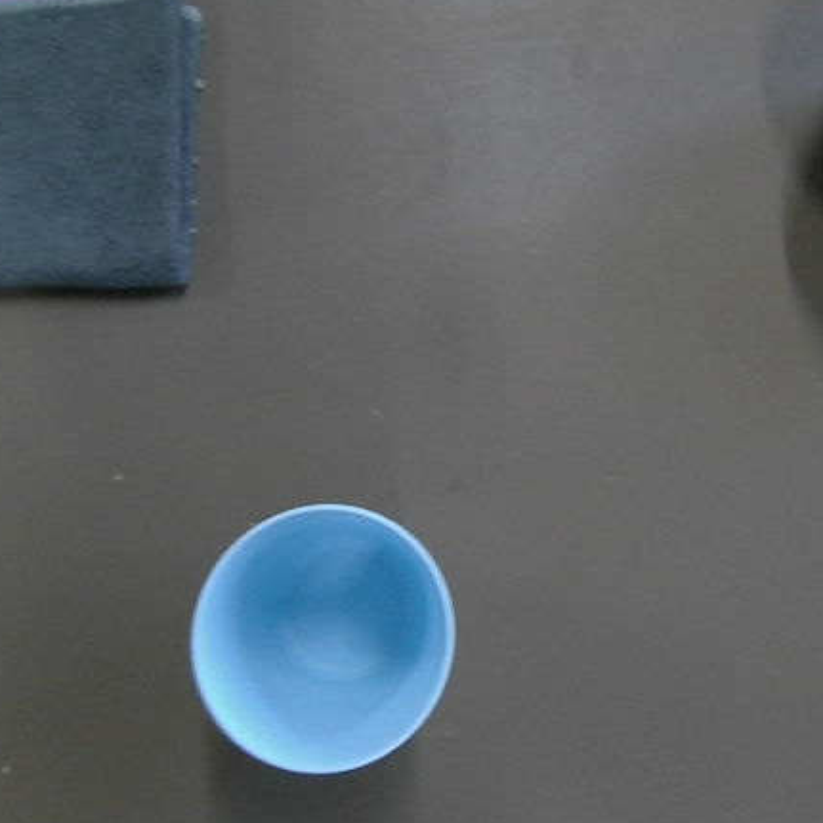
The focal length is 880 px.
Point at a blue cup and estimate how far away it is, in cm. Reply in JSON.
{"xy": [321, 619], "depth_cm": 33.8}
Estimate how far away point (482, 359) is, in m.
0.35
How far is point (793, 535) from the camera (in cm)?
35.3
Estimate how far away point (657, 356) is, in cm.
35.9
